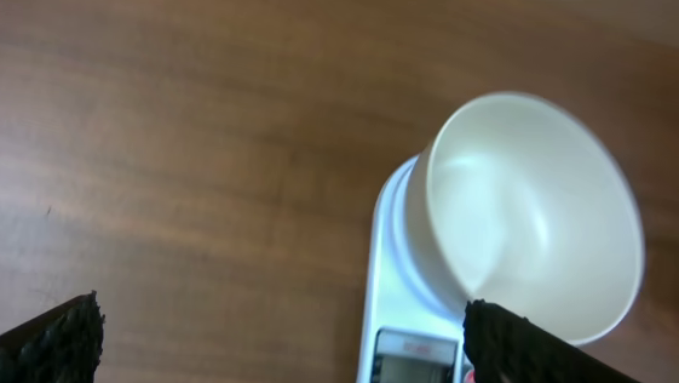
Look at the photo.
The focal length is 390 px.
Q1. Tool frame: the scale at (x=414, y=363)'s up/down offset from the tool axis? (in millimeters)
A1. Down: 174 millimeters

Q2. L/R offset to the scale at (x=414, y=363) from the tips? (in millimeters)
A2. Right: 90 millimeters

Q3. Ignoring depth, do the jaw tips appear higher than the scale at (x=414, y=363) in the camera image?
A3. Yes

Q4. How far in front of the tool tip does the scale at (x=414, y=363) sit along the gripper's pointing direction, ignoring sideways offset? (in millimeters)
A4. 129 millimeters

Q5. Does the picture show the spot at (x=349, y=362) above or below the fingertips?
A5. Below

